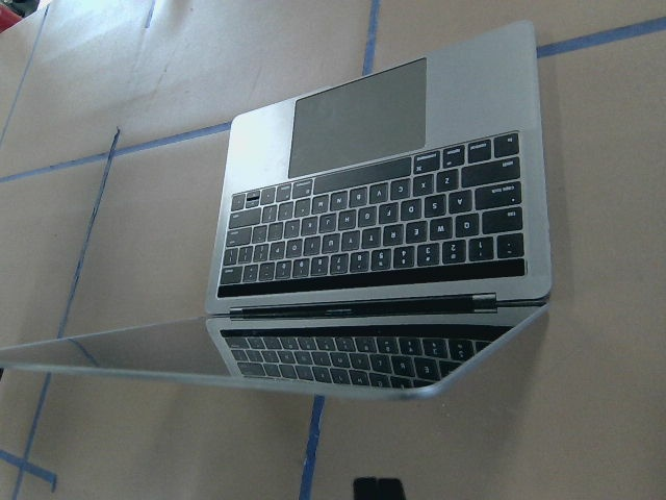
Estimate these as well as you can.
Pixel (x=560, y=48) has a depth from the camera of 13.7 inches.
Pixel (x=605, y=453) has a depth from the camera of 10.4 inches.
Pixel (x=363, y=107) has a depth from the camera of 16.7 inches.
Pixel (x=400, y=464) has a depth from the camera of 12.7 inches.
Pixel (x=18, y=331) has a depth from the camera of 26.0 inches.
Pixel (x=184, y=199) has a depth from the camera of 21.3 inches.
